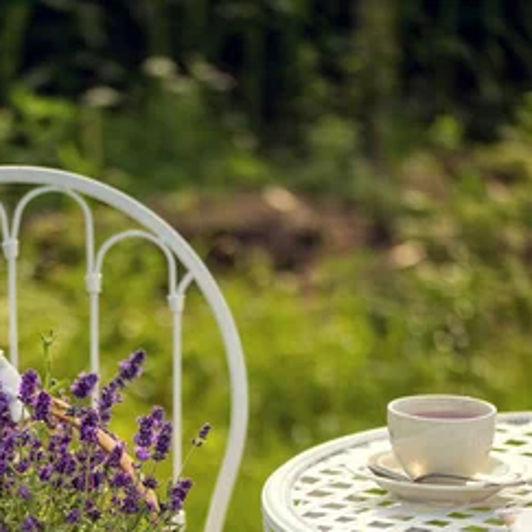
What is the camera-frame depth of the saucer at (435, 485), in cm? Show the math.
Edge pixels: (367, 467), (527, 479)
True size across the view ≈ 20.6 cm
Size in pixels = √((527 - 367)² + (479 - 467)²) = 160 px
Focal length ≈ 3450 px
Depth = focal length · true size / size in pixels = 3450 · 20.6 / 160 = 444.2 cm
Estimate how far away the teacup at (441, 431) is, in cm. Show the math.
Edge pixels: (387, 431), (495, 431)
True size across the view ≈ 13.9 cm
Size in pixels = 495 - 387 = 108 px
Depth = focal length · true size / size in pixels = 3450 · 13.9 / 108 = 444.0 cm
